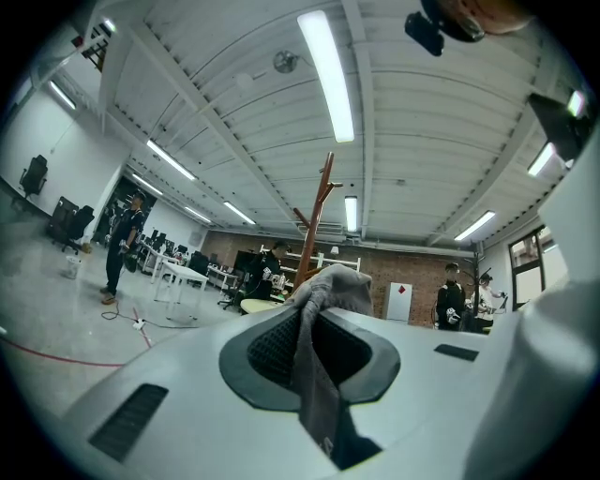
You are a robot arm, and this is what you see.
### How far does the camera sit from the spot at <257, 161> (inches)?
roughly 86.9 inches

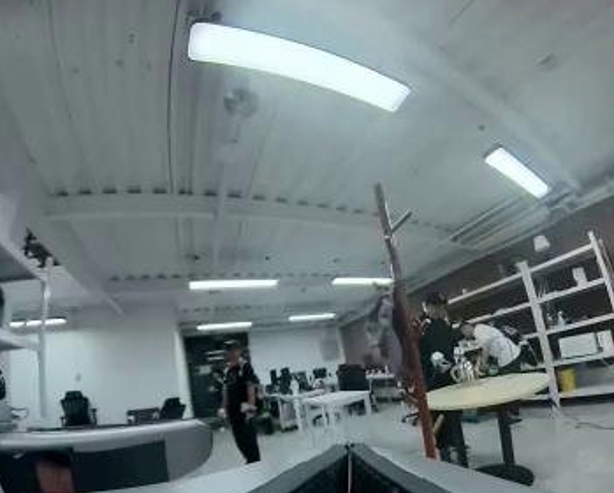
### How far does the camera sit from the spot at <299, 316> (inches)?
roughly 220.9 inches

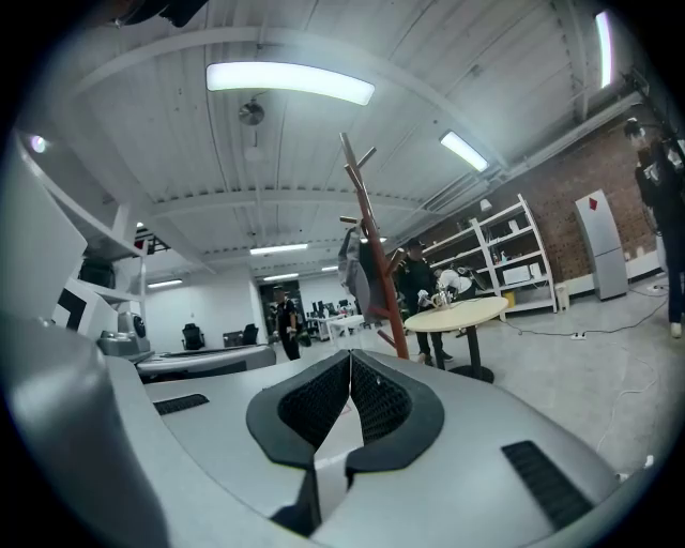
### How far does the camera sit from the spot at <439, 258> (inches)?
roughly 144.9 inches

